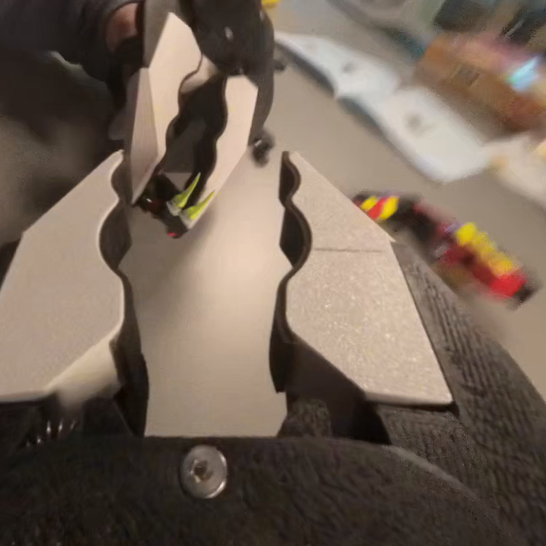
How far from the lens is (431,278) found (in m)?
0.091

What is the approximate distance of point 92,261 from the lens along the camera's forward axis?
8.4cm

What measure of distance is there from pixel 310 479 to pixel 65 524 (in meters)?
0.029

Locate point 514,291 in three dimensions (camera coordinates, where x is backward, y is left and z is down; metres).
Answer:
(-0.267, -0.135, 0.004)

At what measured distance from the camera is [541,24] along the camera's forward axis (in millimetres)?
3531

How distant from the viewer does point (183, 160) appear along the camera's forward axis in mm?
227

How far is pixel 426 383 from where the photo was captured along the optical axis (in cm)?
7.3

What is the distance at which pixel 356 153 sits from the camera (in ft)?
1.149

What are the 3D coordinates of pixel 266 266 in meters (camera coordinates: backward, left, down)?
(-0.237, 0.006, -0.007)

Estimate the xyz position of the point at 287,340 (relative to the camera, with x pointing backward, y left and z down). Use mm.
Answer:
(-77, -2, 11)

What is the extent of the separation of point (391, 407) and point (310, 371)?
0.043 ft

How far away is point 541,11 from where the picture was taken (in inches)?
136.83

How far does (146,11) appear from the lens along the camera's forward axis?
166 millimetres

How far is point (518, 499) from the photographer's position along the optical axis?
0.209 feet
